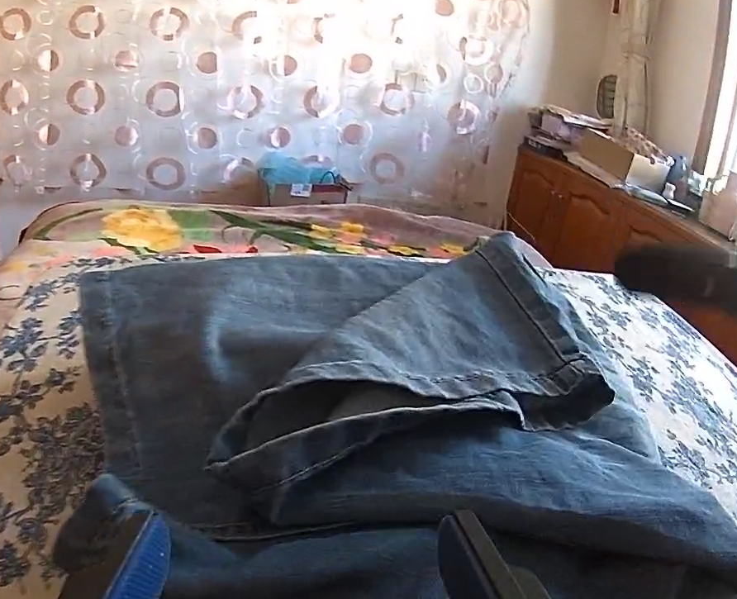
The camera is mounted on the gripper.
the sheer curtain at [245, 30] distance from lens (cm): 178
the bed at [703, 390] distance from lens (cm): 39
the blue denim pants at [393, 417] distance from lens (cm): 17
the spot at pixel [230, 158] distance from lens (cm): 200
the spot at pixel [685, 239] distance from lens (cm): 144
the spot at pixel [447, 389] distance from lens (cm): 20
